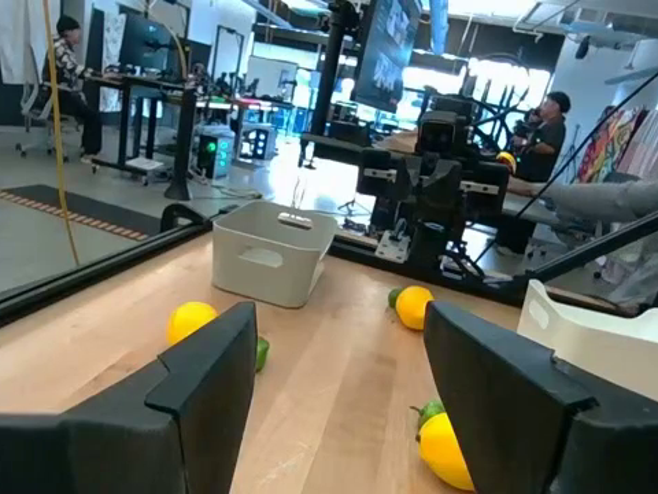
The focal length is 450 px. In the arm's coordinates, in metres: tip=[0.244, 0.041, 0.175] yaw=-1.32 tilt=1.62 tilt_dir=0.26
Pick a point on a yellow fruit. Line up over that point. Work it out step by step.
Yellow fruit: pixel (195, 313)
Where the gripper would land: below the image
Gap right in the image ~ -0.082 m
Gap up in the image ~ 0.268 m
Image right, in the arm's axes = (cos(yaw), sin(yaw)) = (cos(-1.32), sin(-1.32)) = (0.248, -0.969)
Image up, in the arm's axes = (-sin(yaw), cos(yaw)) = (0.969, 0.248)
Move = gap right * image right + gap up * image up = -0.082 * (0.248, -0.969) + 0.268 * (0.969, 0.248) = (0.239, 0.146) m
Goal = tip + move = (0.244, 0.041) + (0.239, 0.146) = (0.483, 0.187) m
Distance to move = sqrt(0.239**2 + 0.146**2) = 0.280 m
Lined up before the move (within 0.02 m)? 0.280 >= 0.02, so no
